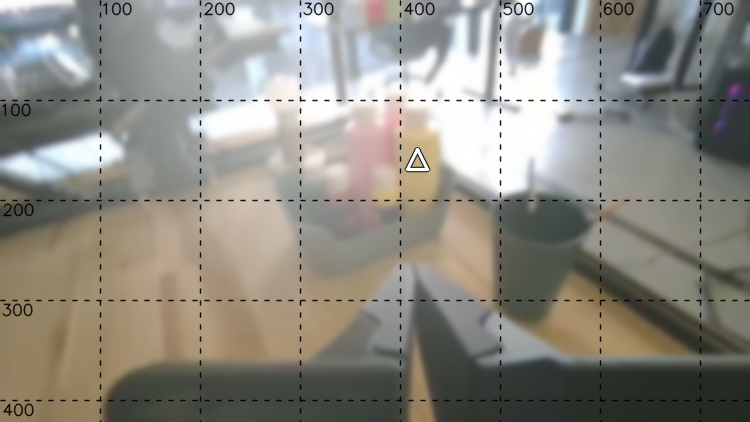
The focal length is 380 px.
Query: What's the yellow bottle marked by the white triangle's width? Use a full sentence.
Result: To grasp the yellow bottle marked by the white triangle, the gripper must open about 5.0 cm.
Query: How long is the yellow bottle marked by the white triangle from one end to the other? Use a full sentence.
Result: End to end, the yellow bottle marked by the white triangle spans about 13.3 cm.
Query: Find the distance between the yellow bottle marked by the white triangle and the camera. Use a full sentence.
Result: The photo places the yellow bottle marked by the white triangle at a depth of 41.6 cm.
